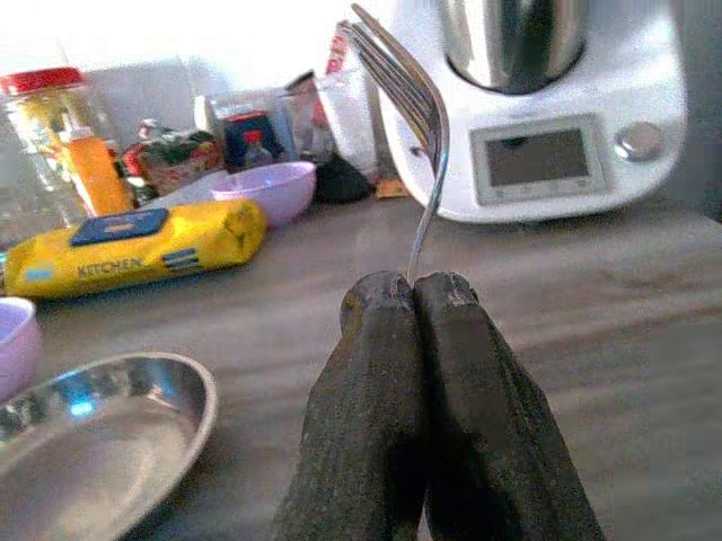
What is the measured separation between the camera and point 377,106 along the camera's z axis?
64.3 cm

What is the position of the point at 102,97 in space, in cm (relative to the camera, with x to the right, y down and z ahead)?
(-41.3, -26.5, 73.2)

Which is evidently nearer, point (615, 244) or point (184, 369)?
point (184, 369)

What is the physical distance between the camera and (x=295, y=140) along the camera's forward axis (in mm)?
684

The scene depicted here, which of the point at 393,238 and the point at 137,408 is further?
the point at 393,238

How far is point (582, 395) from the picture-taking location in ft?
0.772

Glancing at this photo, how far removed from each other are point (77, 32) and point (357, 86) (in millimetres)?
446

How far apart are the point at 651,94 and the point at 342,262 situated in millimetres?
323

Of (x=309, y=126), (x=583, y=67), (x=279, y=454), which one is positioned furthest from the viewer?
(x=309, y=126)

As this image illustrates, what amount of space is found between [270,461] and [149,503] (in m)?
0.058

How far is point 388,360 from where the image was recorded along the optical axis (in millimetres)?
66

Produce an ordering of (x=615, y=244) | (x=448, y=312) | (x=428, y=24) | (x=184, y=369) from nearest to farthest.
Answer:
(x=448, y=312), (x=184, y=369), (x=615, y=244), (x=428, y=24)

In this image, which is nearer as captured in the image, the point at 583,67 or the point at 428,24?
the point at 583,67

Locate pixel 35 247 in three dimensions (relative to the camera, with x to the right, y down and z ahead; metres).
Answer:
(-0.327, -0.016, 0.461)

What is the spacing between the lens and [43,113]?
2.189 ft

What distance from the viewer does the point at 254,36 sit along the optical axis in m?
0.674

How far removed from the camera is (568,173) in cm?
41.5

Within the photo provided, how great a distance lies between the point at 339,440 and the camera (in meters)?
0.057

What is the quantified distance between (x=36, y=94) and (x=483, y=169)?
638 mm

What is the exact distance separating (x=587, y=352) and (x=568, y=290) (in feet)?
0.242

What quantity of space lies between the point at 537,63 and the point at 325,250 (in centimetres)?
26.8

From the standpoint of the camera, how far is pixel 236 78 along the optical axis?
0.702 m

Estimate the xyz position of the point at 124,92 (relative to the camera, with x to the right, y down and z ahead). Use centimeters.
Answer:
(-37.5, -27.1, 72.8)
